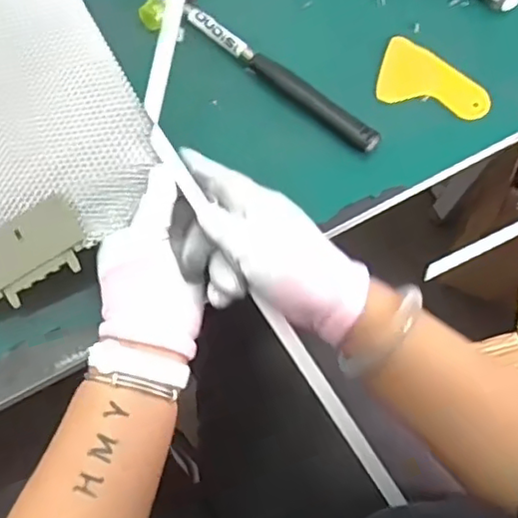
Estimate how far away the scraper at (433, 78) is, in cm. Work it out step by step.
Opposite edges: (378, 72), (492, 101)
True size ≈ 10.7 cm
Apparent size = √((492 - 378)² + (101 - 72)²) = 118 px
Focal length ≈ 630 px
Depth = focal length × true size / apparent size = 630 × 10.7 / 118 = 57.1 cm
